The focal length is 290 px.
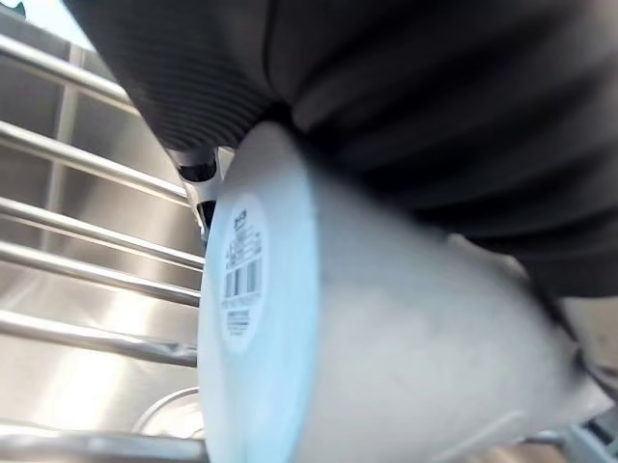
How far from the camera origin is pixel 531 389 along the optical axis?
2.99 inches

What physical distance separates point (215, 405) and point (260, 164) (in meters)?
0.074

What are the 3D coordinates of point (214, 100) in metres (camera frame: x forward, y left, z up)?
(0.077, 0.026, 0.037)

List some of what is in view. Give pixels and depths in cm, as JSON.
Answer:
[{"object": "barcode label", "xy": [241, 270], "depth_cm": 8.1}]

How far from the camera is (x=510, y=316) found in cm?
7.1

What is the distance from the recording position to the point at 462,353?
0.214ft

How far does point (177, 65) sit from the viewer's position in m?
0.067

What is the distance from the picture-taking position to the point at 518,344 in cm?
7.2

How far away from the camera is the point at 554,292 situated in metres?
0.067

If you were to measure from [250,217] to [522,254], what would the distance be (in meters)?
0.064

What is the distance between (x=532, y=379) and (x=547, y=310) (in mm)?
18

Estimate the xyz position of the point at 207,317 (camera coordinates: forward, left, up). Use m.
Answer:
(0.104, 0.038, -0.028)

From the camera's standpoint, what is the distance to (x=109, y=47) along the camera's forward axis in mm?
65

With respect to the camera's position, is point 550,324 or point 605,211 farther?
point 550,324

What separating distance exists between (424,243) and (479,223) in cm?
1.2

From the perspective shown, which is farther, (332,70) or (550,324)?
(550,324)

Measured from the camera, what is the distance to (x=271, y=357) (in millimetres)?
62
